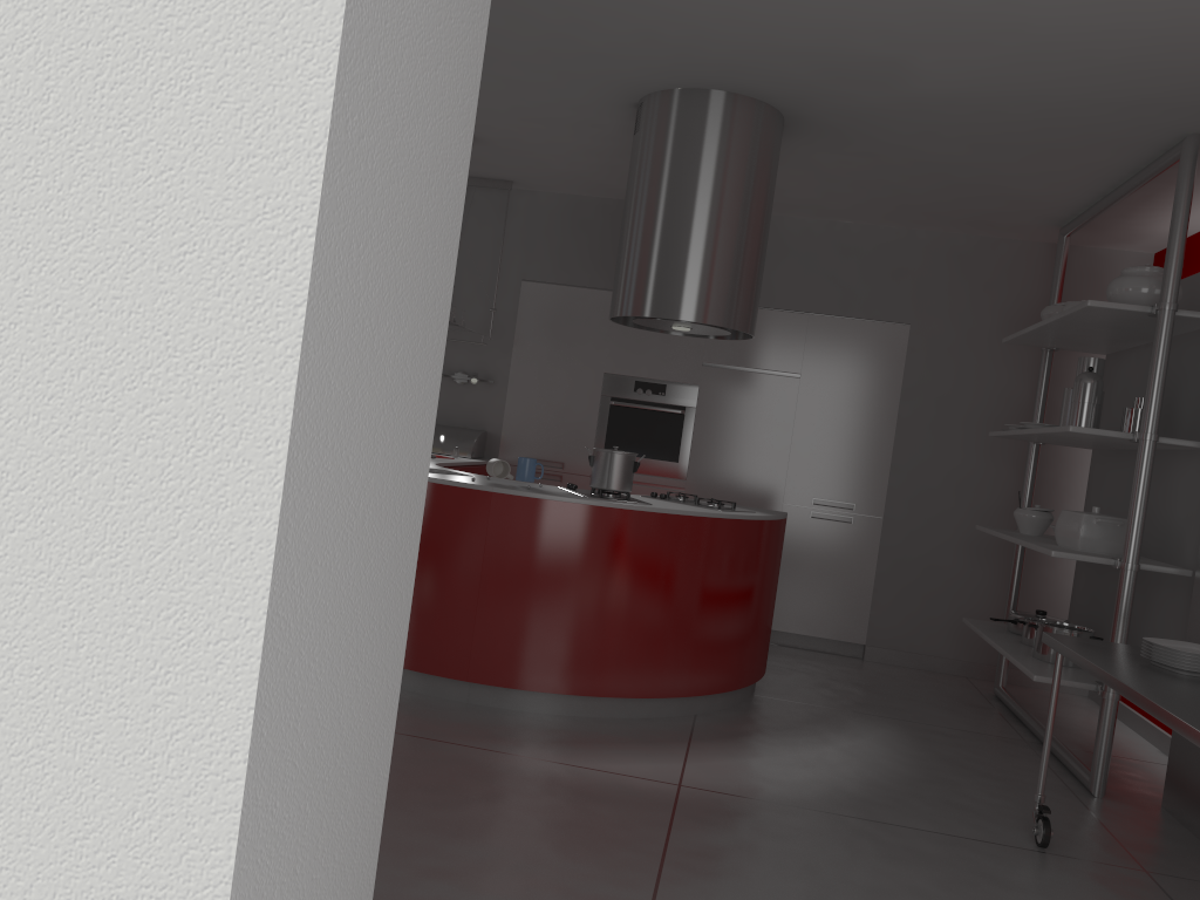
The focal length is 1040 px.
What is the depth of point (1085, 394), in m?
4.35
